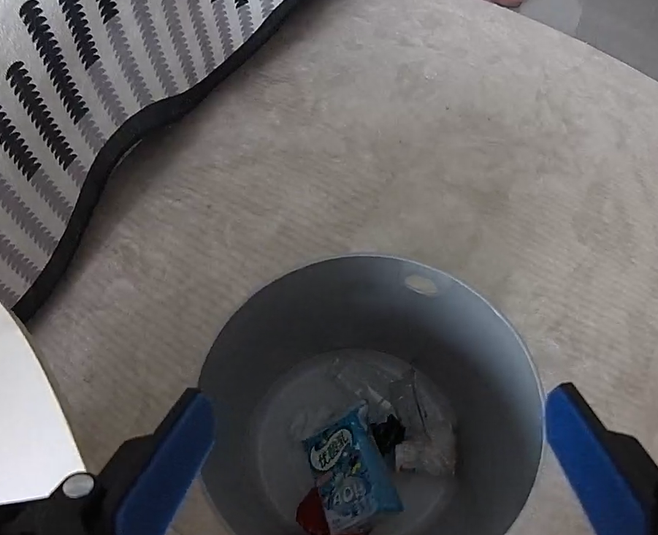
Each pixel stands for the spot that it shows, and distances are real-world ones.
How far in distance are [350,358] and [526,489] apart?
1.010 ft

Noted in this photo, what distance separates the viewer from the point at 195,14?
582mm

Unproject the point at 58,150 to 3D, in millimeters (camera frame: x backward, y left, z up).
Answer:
(-489, 352, 148)

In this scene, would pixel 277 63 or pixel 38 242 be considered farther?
pixel 277 63

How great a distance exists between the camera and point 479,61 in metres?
0.843

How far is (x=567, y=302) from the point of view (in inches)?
23.04

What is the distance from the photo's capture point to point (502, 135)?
73.8cm

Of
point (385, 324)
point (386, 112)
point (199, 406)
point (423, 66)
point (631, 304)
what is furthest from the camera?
point (423, 66)

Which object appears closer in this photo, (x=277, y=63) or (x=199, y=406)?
(x=199, y=406)

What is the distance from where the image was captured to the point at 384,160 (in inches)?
27.88

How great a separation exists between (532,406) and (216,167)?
1.976ft

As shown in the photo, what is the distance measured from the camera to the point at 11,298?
50.1 centimetres

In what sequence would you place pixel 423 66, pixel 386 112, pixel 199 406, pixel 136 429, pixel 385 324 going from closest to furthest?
pixel 199 406, pixel 385 324, pixel 136 429, pixel 386 112, pixel 423 66

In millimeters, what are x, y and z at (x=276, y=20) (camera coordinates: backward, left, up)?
(-722, 105, 445)

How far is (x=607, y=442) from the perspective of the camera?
76 mm

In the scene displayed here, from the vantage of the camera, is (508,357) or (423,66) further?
(423,66)

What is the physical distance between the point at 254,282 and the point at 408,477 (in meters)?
0.323

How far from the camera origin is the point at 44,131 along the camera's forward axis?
45.3cm

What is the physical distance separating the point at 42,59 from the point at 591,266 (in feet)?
2.640

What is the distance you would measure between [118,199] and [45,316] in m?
0.223

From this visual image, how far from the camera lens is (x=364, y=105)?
771mm

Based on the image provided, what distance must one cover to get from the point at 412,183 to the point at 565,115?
38.8cm

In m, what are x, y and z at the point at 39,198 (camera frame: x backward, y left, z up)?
(-0.488, 0.377, 0.088)
